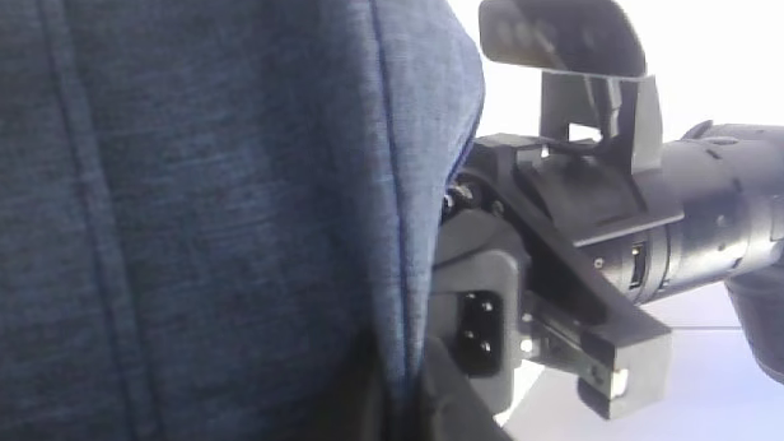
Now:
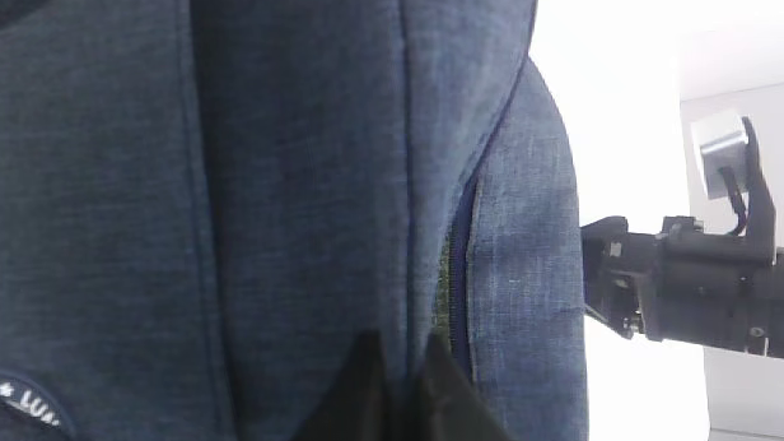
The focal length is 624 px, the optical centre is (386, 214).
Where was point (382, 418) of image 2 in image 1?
on the gripper
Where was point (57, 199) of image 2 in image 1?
out of view
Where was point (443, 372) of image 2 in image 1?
on the gripper
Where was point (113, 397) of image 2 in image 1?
out of view
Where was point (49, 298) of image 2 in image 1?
out of view
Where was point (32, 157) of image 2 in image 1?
out of view
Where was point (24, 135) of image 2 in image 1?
out of view
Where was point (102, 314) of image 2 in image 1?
out of view
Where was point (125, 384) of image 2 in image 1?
out of view
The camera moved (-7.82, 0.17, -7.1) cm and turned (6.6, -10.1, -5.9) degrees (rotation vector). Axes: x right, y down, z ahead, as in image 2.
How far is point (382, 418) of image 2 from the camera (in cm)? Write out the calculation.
In image 1: it moves with the camera, so can't triangulate
Depth ≈ 9.1 cm
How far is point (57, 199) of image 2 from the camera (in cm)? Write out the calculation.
In image 1: out of view, so can't triangulate
Depth ≈ 12.5 cm
